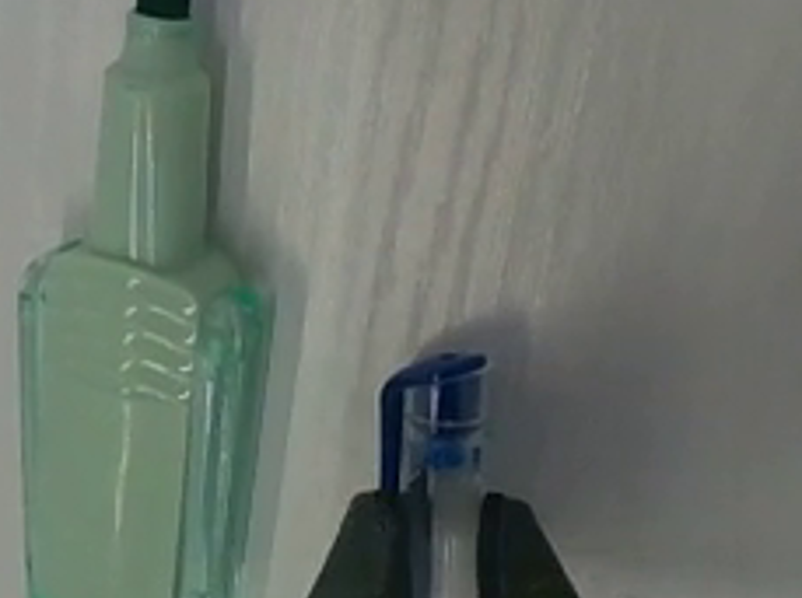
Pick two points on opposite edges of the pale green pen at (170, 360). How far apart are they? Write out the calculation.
Real size ≈ 2.7 cm
Opposite edges: (22, 360), (264, 360)
Size in pixels = 264 - 22 = 242 px
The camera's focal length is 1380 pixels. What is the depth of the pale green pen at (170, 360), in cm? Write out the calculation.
Depth = focal length · real size / size in pixels = 1380 · 2.7 / 242 = 15.4 cm
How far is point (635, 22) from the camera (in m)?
0.128
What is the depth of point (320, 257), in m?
0.148
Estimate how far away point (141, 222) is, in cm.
14.4
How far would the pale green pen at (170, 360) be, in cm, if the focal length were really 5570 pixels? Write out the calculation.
Depth = focal length · real size / size in pixels = 5570 · 2.7 / 242 = 62.1 cm
